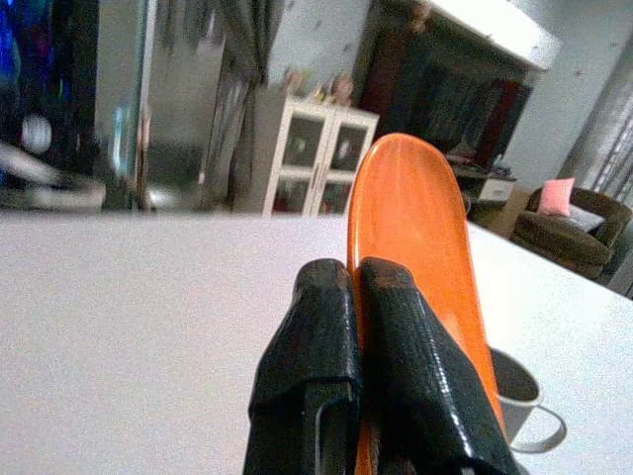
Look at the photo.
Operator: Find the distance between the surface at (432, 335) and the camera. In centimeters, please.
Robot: 6.6
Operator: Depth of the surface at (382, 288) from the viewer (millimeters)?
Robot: 78
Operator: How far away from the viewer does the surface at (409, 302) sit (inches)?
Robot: 2.8
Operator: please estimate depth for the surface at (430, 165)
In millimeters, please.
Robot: 194
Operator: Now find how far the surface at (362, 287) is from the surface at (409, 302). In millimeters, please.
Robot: 16
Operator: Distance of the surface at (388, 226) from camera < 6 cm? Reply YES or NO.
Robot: NO
